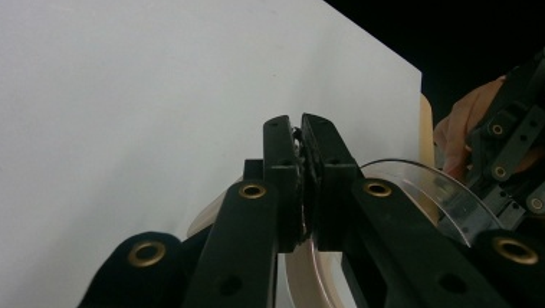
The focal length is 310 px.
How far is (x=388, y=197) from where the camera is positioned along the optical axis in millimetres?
72

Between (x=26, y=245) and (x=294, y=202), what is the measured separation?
5.47 inches

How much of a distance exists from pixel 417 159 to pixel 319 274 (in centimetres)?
28.9

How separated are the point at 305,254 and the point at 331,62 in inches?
11.55

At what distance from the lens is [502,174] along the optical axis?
0.494ft

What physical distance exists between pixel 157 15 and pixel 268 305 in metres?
0.272

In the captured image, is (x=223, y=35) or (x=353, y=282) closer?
(x=353, y=282)

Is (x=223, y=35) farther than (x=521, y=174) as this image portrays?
Yes

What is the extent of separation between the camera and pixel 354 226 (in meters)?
0.076

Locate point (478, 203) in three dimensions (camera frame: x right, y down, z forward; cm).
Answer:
(9.7, 2.3, 14.7)

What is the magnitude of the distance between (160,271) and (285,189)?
0.038 metres

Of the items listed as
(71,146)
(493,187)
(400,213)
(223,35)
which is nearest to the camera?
(400,213)

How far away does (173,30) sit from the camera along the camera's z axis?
26.0cm

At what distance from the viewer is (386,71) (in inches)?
15.77

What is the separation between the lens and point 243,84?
270 mm

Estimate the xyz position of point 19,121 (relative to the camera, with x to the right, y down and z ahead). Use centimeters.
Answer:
(-13.9, -1.8, 16.9)

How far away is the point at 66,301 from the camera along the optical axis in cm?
14.3

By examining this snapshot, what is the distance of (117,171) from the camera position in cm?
18.2

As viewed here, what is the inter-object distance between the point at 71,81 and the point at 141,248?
0.590 ft

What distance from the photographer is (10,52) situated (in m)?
0.185

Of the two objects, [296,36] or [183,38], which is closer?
[183,38]

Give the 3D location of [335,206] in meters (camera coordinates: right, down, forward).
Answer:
(0.017, 0.014, 0.083)

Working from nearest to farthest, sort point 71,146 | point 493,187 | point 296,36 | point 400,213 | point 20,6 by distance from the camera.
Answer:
1. point 400,213
2. point 493,187
3. point 71,146
4. point 20,6
5. point 296,36
